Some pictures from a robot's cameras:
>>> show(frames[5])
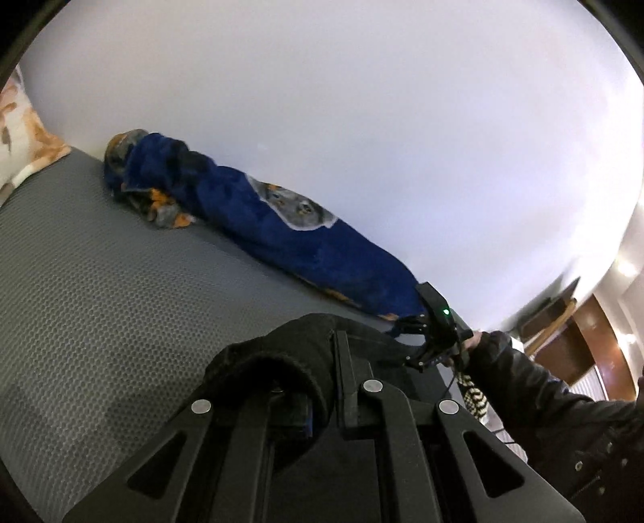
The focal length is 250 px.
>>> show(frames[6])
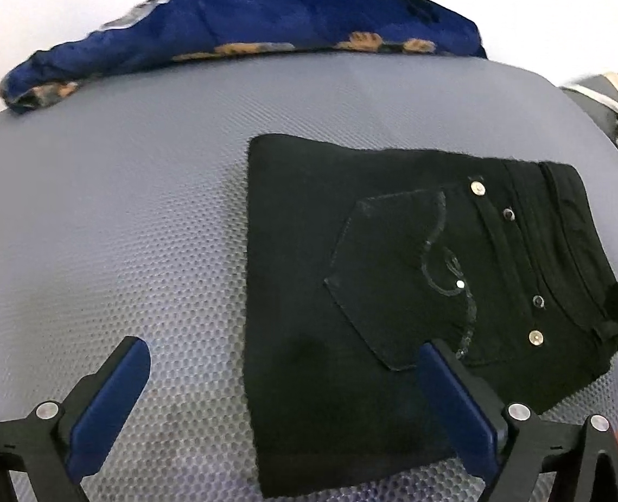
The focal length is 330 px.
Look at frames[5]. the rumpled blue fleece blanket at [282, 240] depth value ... 33 cm
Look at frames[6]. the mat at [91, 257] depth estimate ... 22 cm
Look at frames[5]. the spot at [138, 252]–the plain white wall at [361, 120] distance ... 37 cm
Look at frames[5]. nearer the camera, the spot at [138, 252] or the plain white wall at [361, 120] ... the spot at [138, 252]
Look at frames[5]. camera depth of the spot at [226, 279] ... 30 cm
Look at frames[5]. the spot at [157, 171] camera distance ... 22 cm
